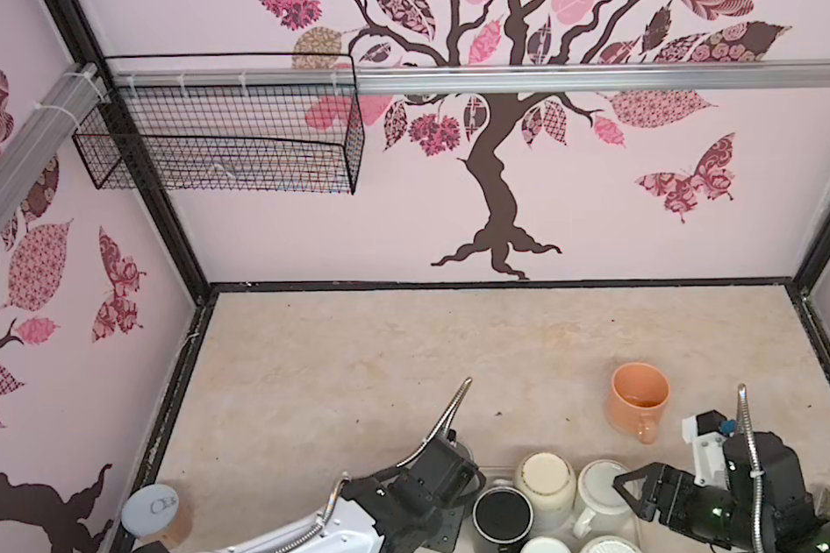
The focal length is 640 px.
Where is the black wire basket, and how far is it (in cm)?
(178, 123), 97.3 cm
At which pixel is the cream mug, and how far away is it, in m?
(549, 477), 0.875 m
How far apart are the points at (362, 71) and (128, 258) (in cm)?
48.2
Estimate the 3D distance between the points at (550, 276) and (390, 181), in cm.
35.2
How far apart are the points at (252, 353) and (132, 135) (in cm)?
39.6
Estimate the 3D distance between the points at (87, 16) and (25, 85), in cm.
17.3
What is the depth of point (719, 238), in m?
1.213
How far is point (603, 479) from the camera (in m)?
0.883
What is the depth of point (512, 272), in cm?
126.4
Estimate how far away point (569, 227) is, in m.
1.207
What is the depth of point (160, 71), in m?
0.936
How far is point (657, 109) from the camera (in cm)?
102.3
